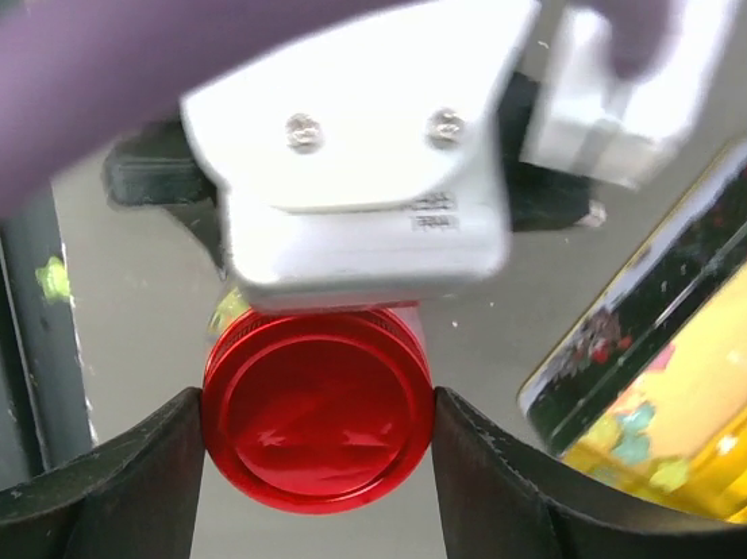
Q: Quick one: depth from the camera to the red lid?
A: 13.9 cm
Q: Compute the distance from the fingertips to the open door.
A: I can't tell, because I don't see any open door.
